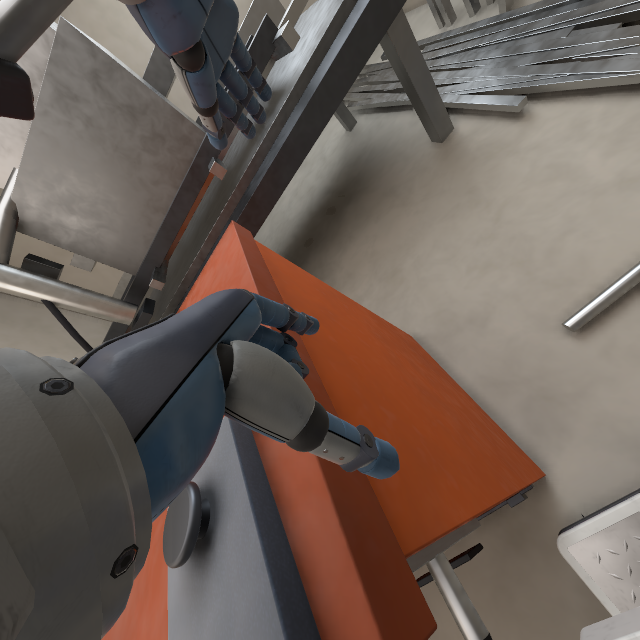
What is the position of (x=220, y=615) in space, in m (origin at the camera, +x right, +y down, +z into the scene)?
(-0.066, 0.196, 0.164)

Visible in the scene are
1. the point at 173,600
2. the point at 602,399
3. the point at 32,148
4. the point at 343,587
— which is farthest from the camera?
the point at 32,148

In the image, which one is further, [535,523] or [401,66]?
[401,66]

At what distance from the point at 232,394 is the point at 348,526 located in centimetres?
13.8

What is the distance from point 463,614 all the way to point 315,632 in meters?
0.371

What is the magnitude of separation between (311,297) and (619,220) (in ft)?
3.370

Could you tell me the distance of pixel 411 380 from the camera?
553mm

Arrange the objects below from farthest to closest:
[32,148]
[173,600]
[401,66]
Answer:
[401,66] > [32,148] > [173,600]

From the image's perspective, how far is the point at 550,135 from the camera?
101.1cm

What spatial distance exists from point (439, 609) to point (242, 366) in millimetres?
1206

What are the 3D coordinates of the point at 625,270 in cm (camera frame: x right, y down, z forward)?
(90.9, -14.7, 73.5)

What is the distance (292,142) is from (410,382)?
117.7 centimetres

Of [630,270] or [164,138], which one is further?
[164,138]

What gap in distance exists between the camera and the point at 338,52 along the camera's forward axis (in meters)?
1.013

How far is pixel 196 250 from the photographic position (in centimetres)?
147.9

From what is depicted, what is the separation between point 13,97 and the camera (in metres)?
0.092

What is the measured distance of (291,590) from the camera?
147 mm

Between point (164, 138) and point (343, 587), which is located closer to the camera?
point (343, 587)

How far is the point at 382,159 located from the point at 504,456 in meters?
1.884

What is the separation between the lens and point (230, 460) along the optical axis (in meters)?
0.215

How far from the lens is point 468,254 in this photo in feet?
3.573

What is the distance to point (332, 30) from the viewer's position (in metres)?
1.075

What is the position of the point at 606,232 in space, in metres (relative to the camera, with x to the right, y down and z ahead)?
(0.919, -0.281, 0.793)
